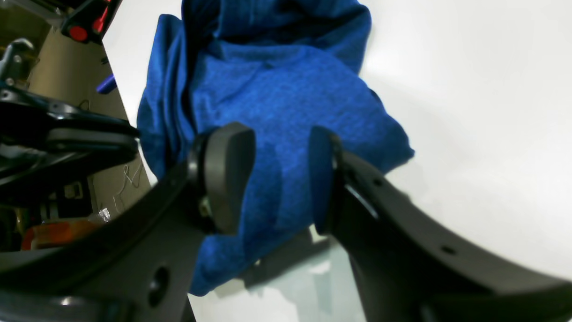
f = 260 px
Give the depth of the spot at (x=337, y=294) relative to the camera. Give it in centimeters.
15.8 cm
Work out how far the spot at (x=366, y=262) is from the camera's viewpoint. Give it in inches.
2.9 in
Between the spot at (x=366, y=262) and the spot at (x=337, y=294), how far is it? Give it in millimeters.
99 mm
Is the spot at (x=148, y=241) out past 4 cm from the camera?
yes
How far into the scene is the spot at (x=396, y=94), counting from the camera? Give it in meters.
0.143 m
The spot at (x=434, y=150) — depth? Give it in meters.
0.130 m
